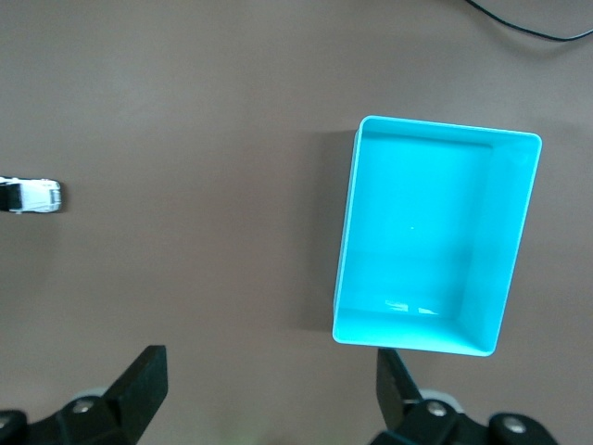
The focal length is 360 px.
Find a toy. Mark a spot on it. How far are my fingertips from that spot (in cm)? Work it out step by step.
Where the fingertips would meet: at (275, 354), depth ~ 16.4 cm
Toy: at (32, 196), depth ~ 53.7 cm
Ahead = object depth - fingertip depth = 53.7 - 16.4 = 37.3 cm
Right of the fingertips ~ -39.2 cm
Down from the fingertips ~ -10.2 cm
Distance = sqrt(ahead**2 + right**2 + down**2) = sqrt(37.3**2 + (-39.2)**2 + (-10.2)**2) = 55.1 cm
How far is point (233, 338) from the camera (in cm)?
62.7
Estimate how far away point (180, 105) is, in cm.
55.2
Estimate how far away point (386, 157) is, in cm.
56.6
